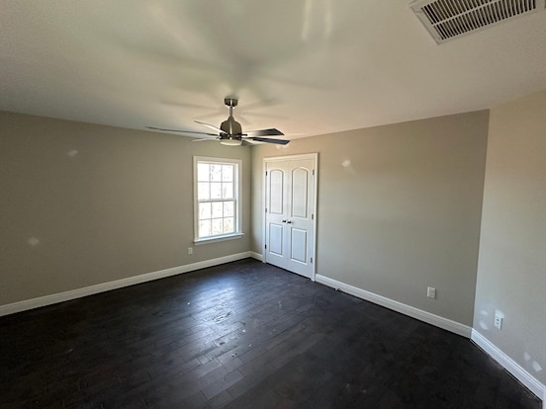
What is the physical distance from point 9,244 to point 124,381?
2.36 m

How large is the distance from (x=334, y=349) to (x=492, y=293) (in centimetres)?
159

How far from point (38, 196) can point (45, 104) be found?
48.1 inches

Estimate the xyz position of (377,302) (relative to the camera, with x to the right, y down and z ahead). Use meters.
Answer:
(1.41, 1.32, 3.37)

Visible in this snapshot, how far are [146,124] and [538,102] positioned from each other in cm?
420

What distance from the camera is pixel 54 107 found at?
9.25ft

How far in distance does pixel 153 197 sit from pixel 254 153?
204 cm

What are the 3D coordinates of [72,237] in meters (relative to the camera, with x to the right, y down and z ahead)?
(-2.65, 0.44, 3.55)

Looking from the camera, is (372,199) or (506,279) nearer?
(506,279)

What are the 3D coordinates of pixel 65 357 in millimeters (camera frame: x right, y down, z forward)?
(-1865, 1381, 2430)

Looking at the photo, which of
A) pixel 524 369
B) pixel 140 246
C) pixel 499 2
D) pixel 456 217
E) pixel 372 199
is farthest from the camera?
pixel 140 246

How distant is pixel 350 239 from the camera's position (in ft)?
12.0

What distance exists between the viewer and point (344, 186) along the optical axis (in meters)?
3.68

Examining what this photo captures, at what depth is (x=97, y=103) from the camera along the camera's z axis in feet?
8.60

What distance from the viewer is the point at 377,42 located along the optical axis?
1345 millimetres

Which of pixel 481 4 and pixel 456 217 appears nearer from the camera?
pixel 481 4

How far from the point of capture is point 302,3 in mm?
1073

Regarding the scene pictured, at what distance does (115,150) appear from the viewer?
3788 mm

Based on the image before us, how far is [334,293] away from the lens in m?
3.70

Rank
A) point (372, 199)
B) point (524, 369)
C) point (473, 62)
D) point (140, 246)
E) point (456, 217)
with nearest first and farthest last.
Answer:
point (473, 62) < point (524, 369) < point (456, 217) < point (372, 199) < point (140, 246)

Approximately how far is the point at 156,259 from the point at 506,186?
4624mm

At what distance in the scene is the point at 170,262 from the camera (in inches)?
174

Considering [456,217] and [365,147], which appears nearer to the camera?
[456,217]
